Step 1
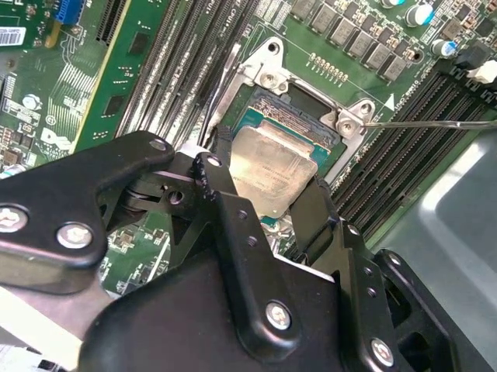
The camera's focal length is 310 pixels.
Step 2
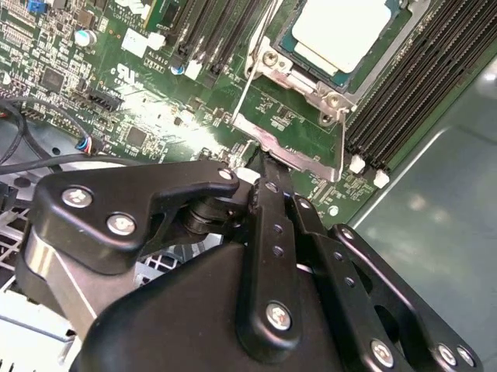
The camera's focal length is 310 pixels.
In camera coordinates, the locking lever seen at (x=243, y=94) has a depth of 7.4 in.
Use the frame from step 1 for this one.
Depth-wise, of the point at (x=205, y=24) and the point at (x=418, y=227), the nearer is the point at (x=205, y=24).
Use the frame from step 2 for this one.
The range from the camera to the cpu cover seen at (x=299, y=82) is 7.2 in.
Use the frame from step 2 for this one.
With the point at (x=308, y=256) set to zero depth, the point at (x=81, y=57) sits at 3.2 in.
